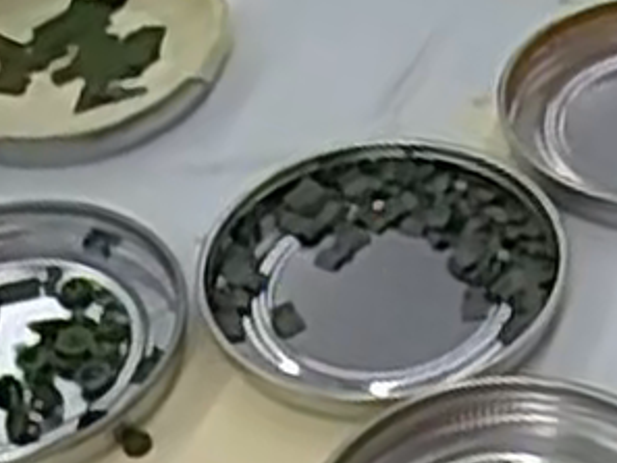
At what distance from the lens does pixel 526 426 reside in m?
0.318

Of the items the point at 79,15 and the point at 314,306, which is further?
the point at 79,15

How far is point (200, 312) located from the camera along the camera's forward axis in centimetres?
35.7

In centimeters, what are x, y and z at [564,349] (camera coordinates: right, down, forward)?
(5.3, 2.5, 33.4)

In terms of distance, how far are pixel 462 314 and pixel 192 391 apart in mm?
61

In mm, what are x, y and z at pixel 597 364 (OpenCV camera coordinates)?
(60, 27, 333)

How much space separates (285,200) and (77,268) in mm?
51

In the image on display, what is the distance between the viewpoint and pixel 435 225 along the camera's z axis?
1.217 feet

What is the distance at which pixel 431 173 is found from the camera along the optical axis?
0.379m

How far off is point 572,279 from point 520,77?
3.03 inches

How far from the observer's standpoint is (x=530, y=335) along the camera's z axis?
0.339 m

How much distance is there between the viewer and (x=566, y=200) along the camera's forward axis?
36.5 centimetres

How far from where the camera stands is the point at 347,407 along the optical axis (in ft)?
1.098

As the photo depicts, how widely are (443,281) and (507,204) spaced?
2.4 centimetres

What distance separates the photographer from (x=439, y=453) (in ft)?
1.042

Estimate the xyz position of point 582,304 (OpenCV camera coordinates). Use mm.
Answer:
(59, 16, 344)

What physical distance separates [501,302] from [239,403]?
0.202ft

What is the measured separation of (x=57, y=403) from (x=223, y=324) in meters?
0.040

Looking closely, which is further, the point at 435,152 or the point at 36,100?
the point at 36,100

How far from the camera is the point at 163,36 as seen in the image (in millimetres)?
441
